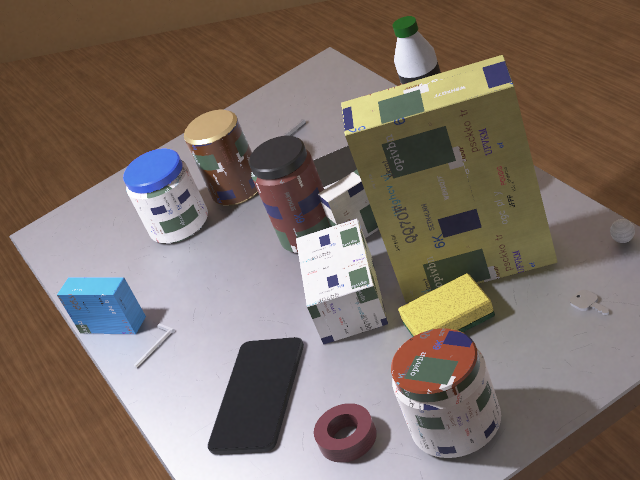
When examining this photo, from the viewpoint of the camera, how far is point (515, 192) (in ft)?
3.923

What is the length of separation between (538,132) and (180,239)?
1538 mm

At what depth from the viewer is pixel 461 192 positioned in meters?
1.193

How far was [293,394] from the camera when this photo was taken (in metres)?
1.228

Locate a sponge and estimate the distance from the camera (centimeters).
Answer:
[448, 307], 122.0 centimeters

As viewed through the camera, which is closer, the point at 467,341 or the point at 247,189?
the point at 467,341

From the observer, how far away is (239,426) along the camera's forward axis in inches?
47.45

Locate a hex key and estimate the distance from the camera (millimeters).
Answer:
[156, 344], 1356 millimeters

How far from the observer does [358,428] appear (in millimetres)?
1136

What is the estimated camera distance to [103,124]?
11.715 ft

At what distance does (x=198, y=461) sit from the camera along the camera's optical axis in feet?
3.926

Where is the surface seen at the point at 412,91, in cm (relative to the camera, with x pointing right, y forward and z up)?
(9.4, 116.6, 15.0)

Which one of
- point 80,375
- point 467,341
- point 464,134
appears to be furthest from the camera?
point 80,375

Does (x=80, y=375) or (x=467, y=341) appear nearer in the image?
(x=467, y=341)

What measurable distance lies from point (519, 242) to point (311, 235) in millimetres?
243

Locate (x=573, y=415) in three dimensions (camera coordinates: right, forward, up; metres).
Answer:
(0.240, 1.090, -0.166)

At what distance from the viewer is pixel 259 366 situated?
4.155 feet

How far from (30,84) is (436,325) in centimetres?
303.3

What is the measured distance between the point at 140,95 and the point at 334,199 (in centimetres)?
240.4
